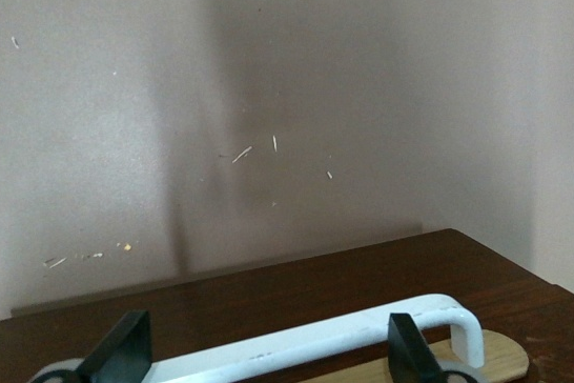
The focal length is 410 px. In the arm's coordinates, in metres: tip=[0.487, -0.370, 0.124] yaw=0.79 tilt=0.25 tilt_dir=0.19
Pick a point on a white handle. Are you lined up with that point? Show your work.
White handle: at (302, 347)
Where the gripper would land: (268, 323)
Error right in the picture ≈ 0.011 m
Error up in the picture ≈ -0.002 m
Picture right, in the arm's axes = (cos(yaw), sin(yaw)) = (cos(0.79), sin(0.79)) = (0.704, 0.710)
Picture up, in the arm's axes = (-sin(yaw), cos(yaw)) = (-0.710, 0.704)
Move = error right · picture right + error up · picture up = 0.011 · (0.704, 0.710) + (-0.002) · (-0.710, 0.704) = (0.009, 0.006) m
Target = tip + move = (0.487, -0.370) + (0.009, 0.006) = (0.496, -0.364) m
Distance to move = √(0.009² + 0.006²) = 0.011 m
Lined up (within 0.02 m)? 0.011 < 0.02, so yes
